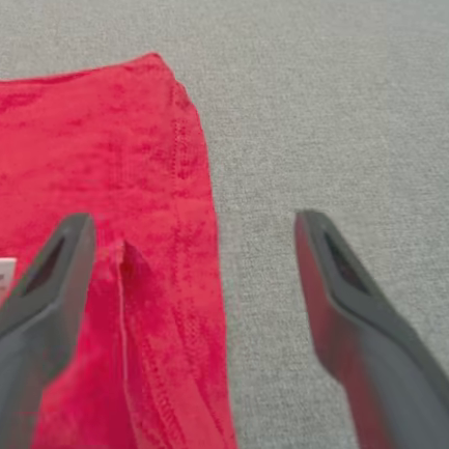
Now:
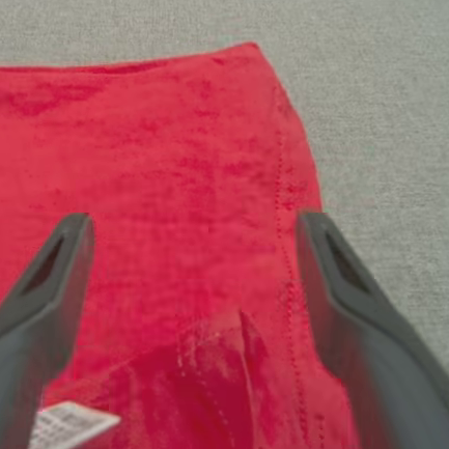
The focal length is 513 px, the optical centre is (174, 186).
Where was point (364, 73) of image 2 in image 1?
[259, 73]
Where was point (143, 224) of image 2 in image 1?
[68, 194]
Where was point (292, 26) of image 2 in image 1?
[204, 38]
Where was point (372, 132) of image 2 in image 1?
[259, 118]
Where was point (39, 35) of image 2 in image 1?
out of view
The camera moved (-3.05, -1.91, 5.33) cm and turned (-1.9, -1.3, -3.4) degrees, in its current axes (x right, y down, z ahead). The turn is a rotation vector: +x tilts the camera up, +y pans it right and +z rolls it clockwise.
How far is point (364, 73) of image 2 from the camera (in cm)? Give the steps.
Same point in image 1: (259, 73)
Lens distortion: small
Corrected for the turn = (259, 73) rotated by (1.9, 1.3, 3.4) degrees = (279, 60)
Shift in x = 279 − 364 = -85 px
Pixels from centre = 279 − 174 = 105 px
Depth = (focal length × move right − pixels from centre × move ahead) ÷ shift = (513 × (-3.05) − 105 × 5.33) ÷ (-85) = (-1564.65 − 559.65) ÷ (-85) = -2124.3 ÷ (-85) = 25.0 cm
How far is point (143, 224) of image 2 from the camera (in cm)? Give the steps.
Same point in image 1: (68, 194)
Lens distortion: small
Corrected for the turn = (68, 194) rotated by (1.9, 1.3, 3.4) degrees = (80, 171)
Shift in x = 80 − 143 = -63 px
Pixels from centre = 80 − 174 = -94 px
Depth = (focal length × move right − pixels from centre × move ahead) ÷ shift = (513 × (-3.05) − (-94) × 5.33) ÷ (-63) = (-1564.65 − (-501.02)) ÷ (-63) = -1063.63 ÷ (-63) = 16.9 cm
